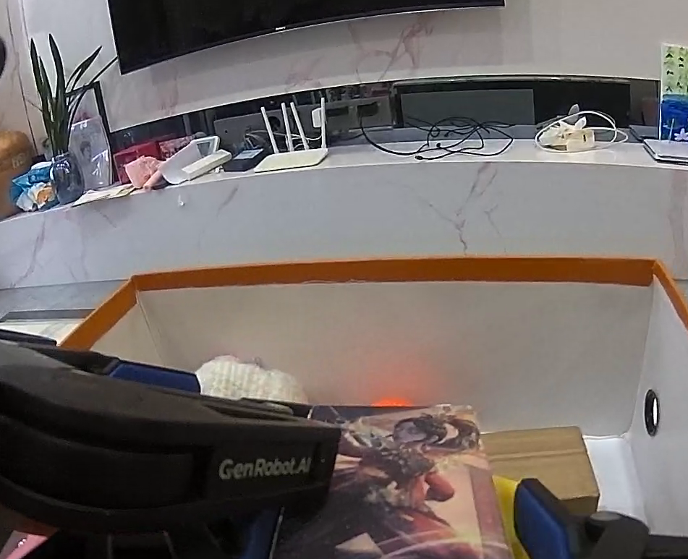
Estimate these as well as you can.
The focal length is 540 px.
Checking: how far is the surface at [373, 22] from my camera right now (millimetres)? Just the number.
1537
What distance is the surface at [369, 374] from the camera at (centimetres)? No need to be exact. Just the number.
32
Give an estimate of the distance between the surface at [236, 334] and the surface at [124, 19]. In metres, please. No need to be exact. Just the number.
1.79
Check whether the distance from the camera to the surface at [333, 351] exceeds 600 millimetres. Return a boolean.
False
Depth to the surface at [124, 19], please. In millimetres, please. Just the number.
1635
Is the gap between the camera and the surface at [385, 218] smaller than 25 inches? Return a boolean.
False
